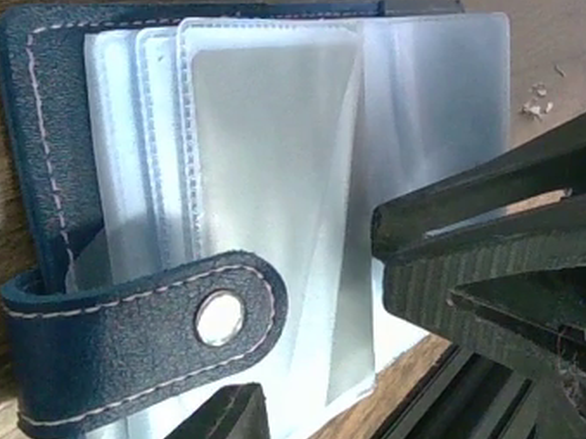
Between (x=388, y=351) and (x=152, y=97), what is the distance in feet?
0.35

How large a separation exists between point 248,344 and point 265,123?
0.145 ft

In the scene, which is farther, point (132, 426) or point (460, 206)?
point (460, 206)

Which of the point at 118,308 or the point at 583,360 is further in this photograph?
the point at 583,360

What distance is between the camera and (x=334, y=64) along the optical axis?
6.04 inches

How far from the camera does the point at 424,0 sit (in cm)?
20.7

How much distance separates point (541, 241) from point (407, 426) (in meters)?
0.11

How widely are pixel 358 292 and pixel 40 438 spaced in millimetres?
82

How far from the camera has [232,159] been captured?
13.4 cm

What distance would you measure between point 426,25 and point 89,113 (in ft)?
0.33

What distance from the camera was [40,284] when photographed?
4.63 inches

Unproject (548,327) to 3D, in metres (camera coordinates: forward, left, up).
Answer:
(0.161, -0.063, -0.027)

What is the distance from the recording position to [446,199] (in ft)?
0.56

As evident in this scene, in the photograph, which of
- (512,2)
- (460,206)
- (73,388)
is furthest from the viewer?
(512,2)

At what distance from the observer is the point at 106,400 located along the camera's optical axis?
0.359ft

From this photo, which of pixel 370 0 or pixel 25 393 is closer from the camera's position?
pixel 25 393

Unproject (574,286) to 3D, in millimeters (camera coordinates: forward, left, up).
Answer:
(175, -76, -18)

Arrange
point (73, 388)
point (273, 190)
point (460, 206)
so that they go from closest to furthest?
1. point (73, 388)
2. point (273, 190)
3. point (460, 206)

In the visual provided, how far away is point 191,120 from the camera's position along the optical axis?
0.412 feet

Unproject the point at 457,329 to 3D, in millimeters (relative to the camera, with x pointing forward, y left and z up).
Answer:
(154, -38, -25)

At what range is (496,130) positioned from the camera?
211 millimetres

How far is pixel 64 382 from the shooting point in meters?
0.11

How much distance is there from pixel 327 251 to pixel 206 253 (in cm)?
3.6
